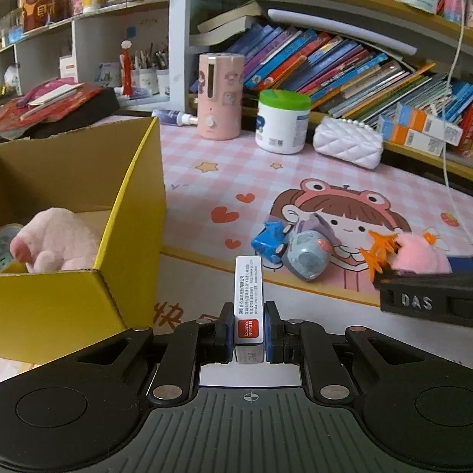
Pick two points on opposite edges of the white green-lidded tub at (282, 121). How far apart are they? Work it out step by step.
Real span ≈ 9.3 cm
Edge pixels: (255, 118), (308, 125)
Span in pixels = √((308 − 255)² + (125 − 118)²) = 53 px
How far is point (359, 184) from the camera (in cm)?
44.1
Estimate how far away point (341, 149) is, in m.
0.469
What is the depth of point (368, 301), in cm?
26.4
